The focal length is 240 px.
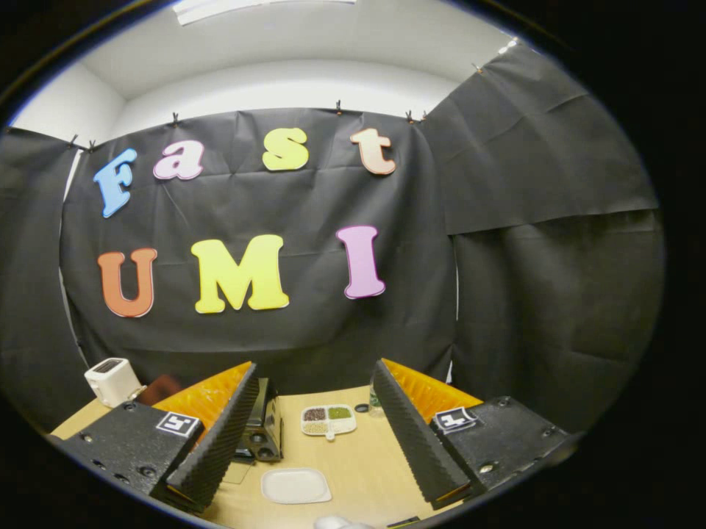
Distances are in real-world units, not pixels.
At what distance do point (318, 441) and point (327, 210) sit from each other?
0.883m

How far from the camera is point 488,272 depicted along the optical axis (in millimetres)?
832

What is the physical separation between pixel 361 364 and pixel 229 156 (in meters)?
1.091

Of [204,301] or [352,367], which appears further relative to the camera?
[352,367]

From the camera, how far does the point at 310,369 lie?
2.651 feet

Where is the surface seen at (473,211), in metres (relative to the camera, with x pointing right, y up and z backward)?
(0.504, 0.245, -0.849)

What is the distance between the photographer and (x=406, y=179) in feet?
3.102

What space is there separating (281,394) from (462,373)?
844mm

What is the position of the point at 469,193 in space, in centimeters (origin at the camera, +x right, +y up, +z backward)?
(49.9, 33.0, -84.7)

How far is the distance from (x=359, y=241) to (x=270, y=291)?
1.286 feet

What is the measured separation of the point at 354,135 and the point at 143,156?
0.950 metres

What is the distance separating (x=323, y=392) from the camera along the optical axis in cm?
81.3

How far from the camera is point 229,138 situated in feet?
2.399

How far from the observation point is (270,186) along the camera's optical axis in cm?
79.1

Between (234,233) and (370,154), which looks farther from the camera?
(370,154)

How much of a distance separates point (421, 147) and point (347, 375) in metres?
1.228

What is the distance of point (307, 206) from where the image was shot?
84.1 cm

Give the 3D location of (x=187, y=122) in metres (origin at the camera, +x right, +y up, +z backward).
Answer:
(-0.699, 0.755, -0.655)

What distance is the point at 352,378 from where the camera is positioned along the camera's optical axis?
86.2cm

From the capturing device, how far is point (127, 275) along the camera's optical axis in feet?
1.810

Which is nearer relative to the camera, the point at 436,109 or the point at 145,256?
the point at 145,256
